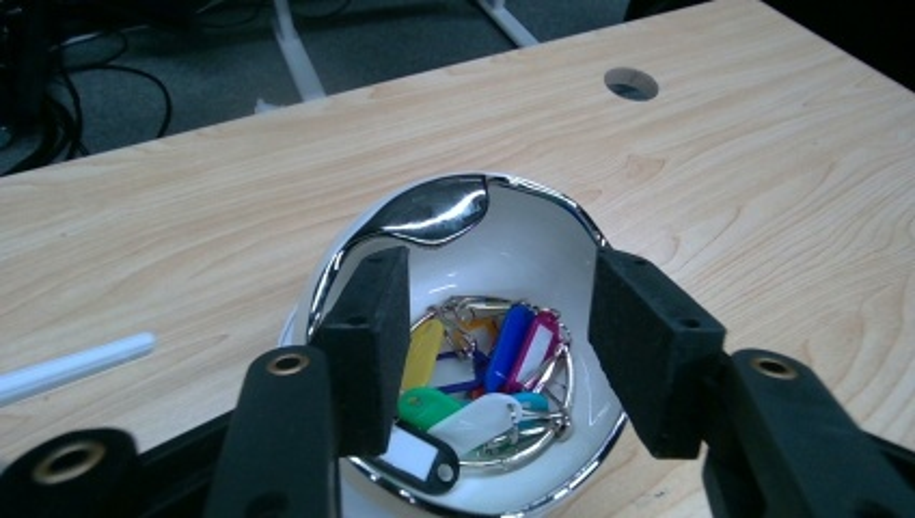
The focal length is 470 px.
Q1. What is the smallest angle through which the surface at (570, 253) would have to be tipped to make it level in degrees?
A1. 86

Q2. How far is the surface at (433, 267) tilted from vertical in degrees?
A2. 11

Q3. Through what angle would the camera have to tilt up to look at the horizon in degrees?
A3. 55

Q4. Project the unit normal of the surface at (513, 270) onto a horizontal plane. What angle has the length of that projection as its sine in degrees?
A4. 67

